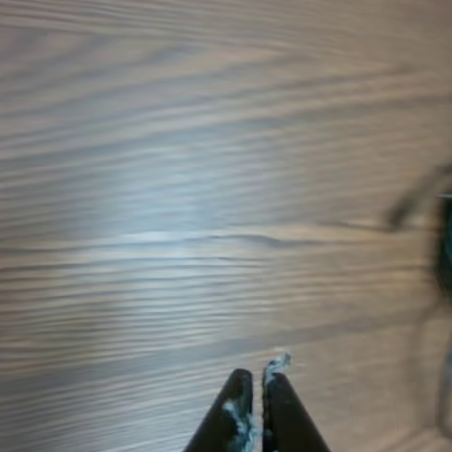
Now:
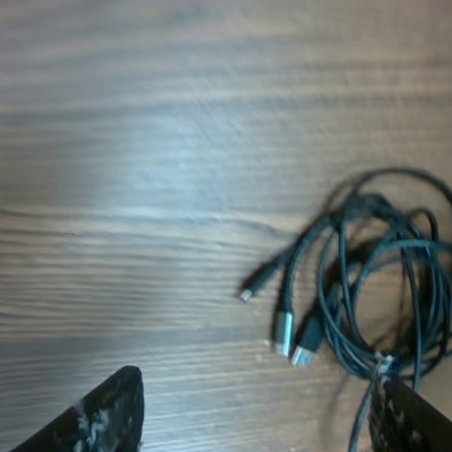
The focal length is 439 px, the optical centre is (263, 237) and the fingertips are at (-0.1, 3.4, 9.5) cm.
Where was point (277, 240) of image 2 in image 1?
[280, 249]
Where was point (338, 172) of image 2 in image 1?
[327, 179]
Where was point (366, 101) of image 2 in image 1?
[343, 111]
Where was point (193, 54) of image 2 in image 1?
[175, 87]
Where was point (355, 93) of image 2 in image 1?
[332, 105]
